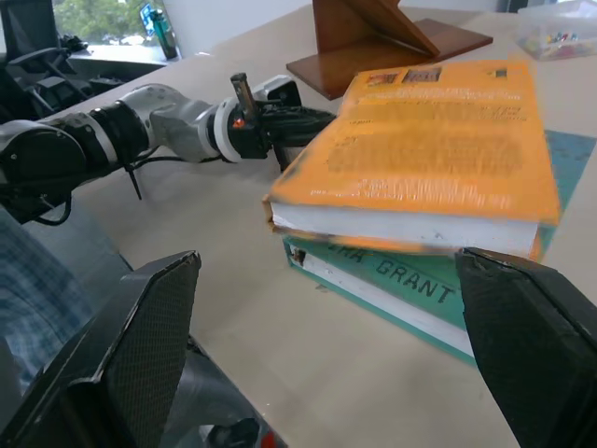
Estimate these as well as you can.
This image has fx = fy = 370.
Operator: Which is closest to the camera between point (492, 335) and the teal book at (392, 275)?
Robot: point (492, 335)
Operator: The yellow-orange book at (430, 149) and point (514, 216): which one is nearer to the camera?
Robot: point (514, 216)
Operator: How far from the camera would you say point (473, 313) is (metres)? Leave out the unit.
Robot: 0.088
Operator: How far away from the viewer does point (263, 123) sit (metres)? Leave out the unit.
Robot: 0.332
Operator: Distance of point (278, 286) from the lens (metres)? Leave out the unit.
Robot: 0.288
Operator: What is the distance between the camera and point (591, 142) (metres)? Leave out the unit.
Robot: 0.292
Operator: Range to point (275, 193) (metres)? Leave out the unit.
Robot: 0.236
